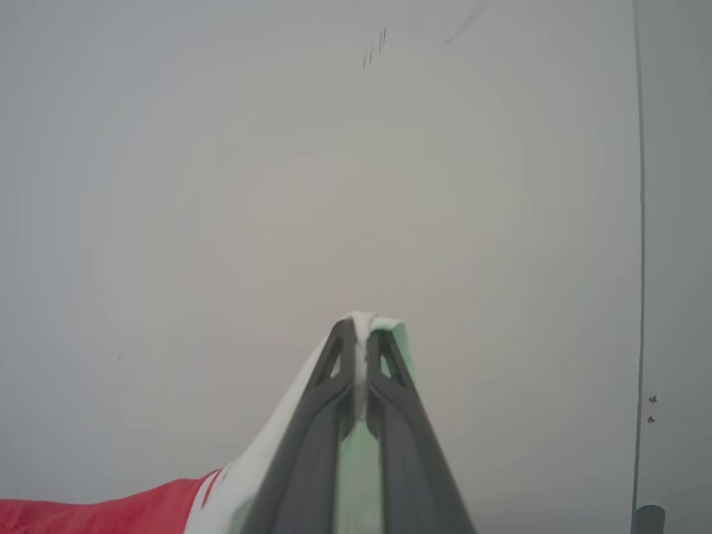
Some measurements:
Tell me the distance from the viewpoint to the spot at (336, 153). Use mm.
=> Depth: 413 millimeters.
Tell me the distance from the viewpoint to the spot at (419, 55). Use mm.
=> Depth: 401 millimeters.
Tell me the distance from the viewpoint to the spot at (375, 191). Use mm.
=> Depth: 413 millimeters.
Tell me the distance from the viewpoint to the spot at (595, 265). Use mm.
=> Depth: 398 millimeters.
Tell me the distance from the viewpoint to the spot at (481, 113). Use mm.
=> Depth: 397 millimeters.
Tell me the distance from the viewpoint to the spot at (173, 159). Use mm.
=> Depth: 430 millimeters.
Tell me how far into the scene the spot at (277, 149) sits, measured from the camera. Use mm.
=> I'd estimate 418 millimeters.
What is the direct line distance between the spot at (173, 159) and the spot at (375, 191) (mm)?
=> Roughly 239 millimeters in a straight line.
